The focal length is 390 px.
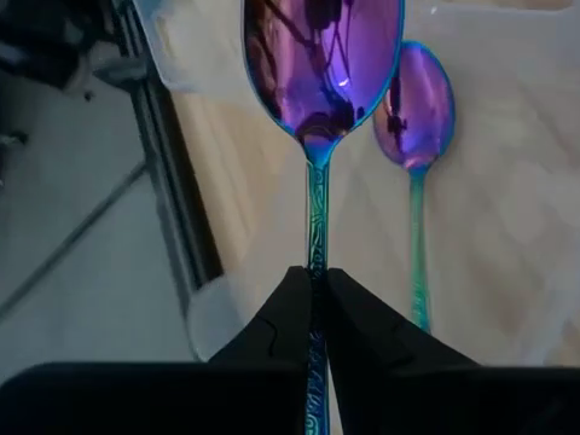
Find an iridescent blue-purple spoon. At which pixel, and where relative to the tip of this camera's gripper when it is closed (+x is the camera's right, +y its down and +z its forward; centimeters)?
(320, 61), offset (-0.2, -6.0, -1.0)

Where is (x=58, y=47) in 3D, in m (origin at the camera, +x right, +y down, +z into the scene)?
(-1.434, -1.052, 2.401)

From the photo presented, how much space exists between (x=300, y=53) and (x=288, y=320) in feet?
0.219

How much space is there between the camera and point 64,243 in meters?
2.378

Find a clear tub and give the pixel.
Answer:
(552, 157)

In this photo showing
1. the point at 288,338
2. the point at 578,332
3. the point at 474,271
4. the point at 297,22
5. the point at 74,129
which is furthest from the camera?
the point at 74,129

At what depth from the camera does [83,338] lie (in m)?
2.114

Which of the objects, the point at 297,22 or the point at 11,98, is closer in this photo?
the point at 297,22

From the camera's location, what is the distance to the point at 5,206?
3.051m

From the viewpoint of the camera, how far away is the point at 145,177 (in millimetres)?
1911

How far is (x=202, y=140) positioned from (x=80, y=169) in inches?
92.32

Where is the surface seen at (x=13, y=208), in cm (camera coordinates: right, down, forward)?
(-210.5, -6.9, 294.2)

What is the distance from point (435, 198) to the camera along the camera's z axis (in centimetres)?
21.1

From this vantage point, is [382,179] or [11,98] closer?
[382,179]

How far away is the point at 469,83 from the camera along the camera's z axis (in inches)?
8.12

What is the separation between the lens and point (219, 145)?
0.320 metres

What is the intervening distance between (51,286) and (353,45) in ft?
9.215

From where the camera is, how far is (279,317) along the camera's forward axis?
0.240 feet

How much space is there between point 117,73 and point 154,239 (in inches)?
60.18
